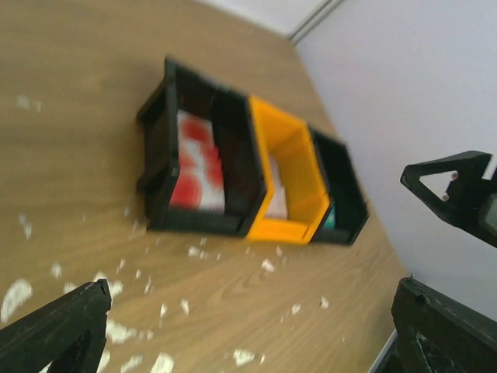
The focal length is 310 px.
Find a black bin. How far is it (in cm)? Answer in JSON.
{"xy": [183, 89], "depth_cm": 35.7}
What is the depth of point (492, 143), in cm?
59.6
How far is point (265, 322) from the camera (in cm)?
36.7
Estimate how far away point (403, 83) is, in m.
0.69
